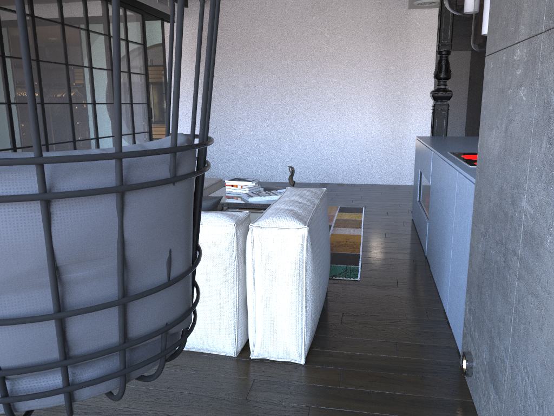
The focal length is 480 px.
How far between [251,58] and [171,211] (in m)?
6.55

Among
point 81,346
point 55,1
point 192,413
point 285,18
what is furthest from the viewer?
point 285,18

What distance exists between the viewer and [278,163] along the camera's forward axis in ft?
24.1

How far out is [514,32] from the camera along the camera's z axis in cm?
151

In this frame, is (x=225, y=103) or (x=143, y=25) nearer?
(x=143, y=25)

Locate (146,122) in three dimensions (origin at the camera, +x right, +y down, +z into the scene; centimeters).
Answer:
(-175, -118, 643)

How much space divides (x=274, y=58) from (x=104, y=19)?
2.52 metres

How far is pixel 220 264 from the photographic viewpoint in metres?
2.18

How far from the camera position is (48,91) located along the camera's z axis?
4.47 metres

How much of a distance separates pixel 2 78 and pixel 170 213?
12.4 ft

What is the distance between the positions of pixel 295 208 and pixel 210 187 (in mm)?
2818

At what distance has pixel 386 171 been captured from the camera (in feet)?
23.1

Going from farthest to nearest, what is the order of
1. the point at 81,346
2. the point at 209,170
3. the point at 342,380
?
the point at 209,170 > the point at 342,380 > the point at 81,346

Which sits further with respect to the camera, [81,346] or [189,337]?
[189,337]

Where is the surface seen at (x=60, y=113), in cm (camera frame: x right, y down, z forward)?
(-210, -95, 465)

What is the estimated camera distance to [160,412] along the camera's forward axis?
186 centimetres

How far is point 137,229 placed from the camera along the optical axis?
34.2 inches

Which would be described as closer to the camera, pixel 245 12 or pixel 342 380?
pixel 342 380

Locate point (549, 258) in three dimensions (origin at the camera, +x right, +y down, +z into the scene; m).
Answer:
(0.66, 0.11, 1.16)

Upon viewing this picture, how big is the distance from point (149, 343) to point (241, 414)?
0.98 m

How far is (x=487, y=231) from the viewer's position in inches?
69.6

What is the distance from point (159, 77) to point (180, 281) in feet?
22.9

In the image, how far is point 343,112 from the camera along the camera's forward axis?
699 cm
